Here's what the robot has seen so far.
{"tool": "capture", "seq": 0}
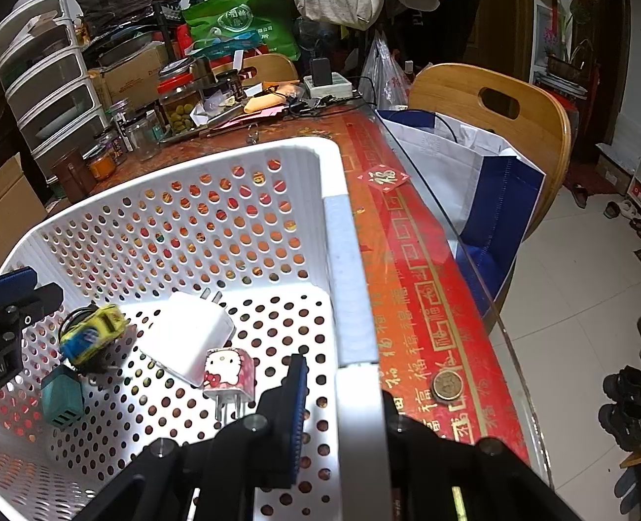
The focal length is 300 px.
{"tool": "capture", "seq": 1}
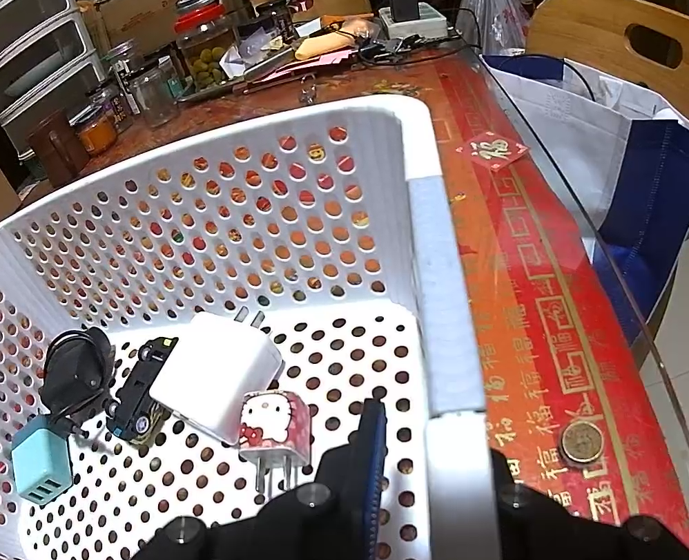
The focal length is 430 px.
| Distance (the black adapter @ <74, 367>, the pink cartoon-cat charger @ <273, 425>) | 15 cm. |
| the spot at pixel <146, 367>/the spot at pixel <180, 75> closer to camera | The spot at pixel <146, 367>. |
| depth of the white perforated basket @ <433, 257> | 9 cm. |
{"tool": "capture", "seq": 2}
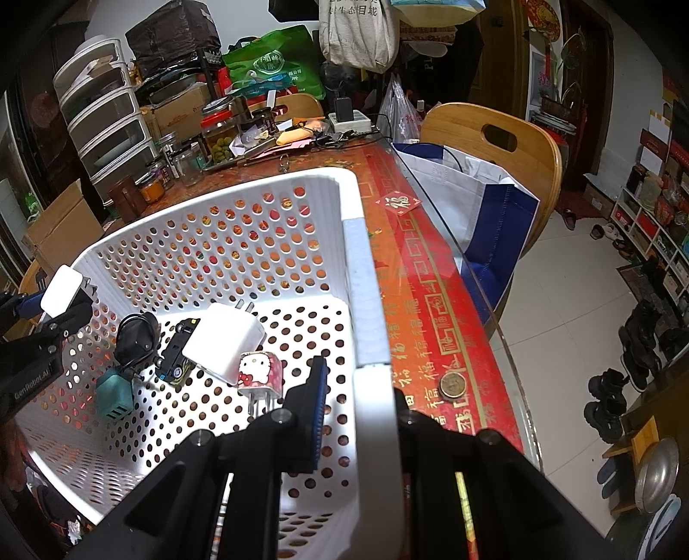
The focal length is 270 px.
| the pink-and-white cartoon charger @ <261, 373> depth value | 17 cm. |
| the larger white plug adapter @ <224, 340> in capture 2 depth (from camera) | 19 cm. |
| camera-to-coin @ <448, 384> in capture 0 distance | 18 cm. |
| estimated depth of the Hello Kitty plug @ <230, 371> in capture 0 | 17 cm. |
